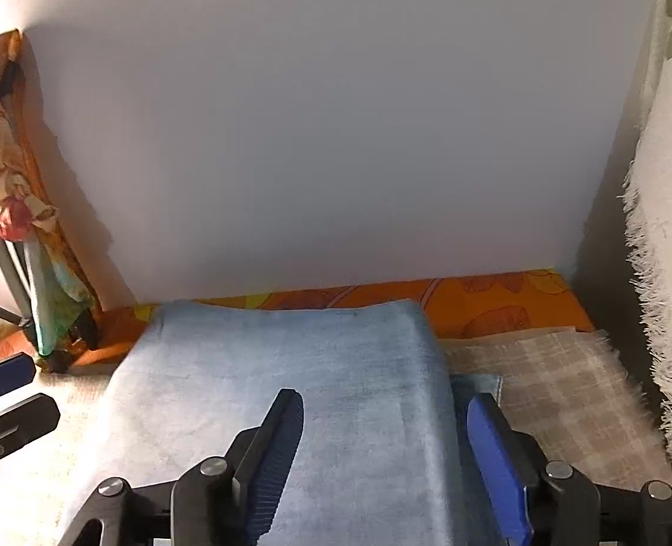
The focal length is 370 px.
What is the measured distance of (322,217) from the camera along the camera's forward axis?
0.299 m

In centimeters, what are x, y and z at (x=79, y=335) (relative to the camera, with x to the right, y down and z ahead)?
(-26.3, 5.7, 29.9)

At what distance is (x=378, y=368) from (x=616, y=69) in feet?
1.007

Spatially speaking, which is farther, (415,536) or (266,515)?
(415,536)

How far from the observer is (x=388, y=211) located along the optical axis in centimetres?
29.6

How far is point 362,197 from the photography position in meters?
0.288

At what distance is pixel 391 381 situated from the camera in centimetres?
20.4

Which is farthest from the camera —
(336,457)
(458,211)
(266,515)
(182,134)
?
(458,211)

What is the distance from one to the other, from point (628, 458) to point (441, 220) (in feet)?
0.813

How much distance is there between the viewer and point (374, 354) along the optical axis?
0.227 meters

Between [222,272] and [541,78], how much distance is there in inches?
12.50

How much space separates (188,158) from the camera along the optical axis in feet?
0.844

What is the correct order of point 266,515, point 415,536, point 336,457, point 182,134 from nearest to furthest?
point 266,515
point 415,536
point 336,457
point 182,134

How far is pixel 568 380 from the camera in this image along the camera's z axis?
0.229 meters

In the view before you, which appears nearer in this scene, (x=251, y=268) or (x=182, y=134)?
(x=182, y=134)

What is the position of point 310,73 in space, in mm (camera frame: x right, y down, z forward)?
(-21, -136, 222)

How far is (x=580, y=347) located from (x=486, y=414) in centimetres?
22.7

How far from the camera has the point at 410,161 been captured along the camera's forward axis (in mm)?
269

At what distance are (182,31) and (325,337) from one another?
0.241 m

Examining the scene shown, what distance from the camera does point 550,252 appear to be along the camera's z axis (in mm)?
325

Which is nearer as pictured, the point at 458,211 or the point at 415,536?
the point at 415,536

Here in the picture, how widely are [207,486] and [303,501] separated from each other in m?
0.109

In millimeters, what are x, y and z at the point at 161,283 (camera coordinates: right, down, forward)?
(-174, 8, 334)
